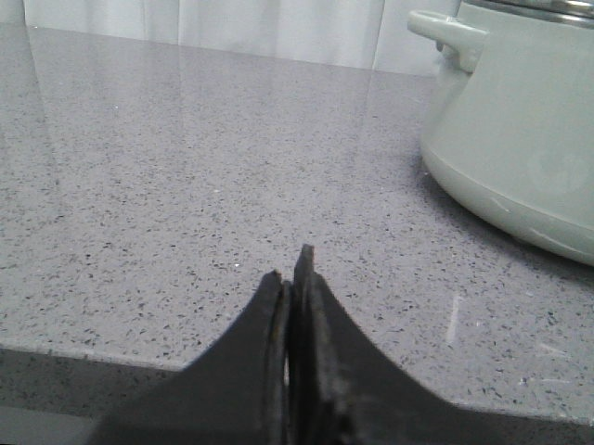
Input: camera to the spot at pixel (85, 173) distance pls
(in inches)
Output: 13 inches.
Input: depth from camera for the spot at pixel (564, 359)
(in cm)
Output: 21 centimetres.
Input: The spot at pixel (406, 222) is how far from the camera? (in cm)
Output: 30 centimetres.
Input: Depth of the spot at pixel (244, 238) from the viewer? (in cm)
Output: 27 centimetres.
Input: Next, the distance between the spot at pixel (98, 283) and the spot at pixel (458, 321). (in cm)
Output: 18 centimetres.
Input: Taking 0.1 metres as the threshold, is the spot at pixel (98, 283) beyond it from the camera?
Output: Yes.
